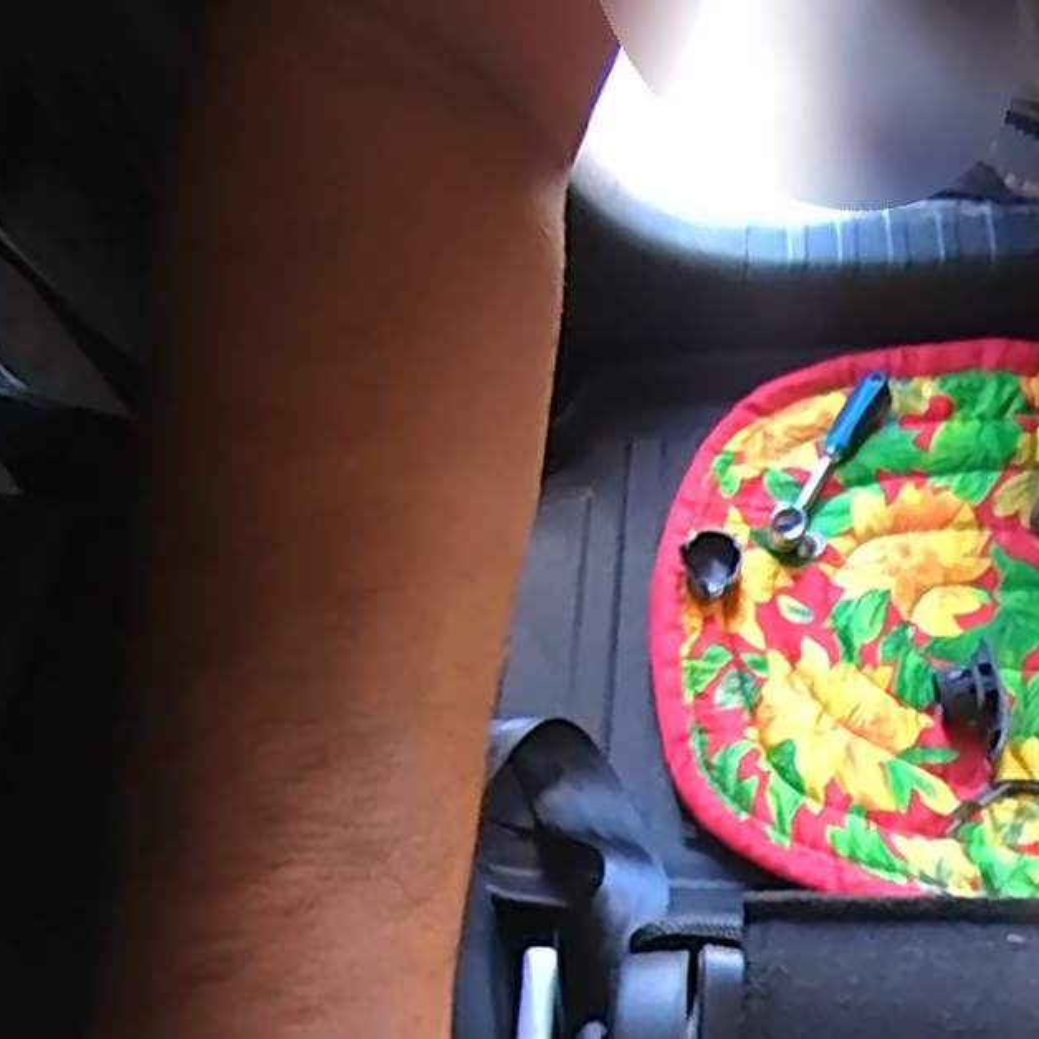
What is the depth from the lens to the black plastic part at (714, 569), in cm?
65.0
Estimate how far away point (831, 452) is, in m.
0.67
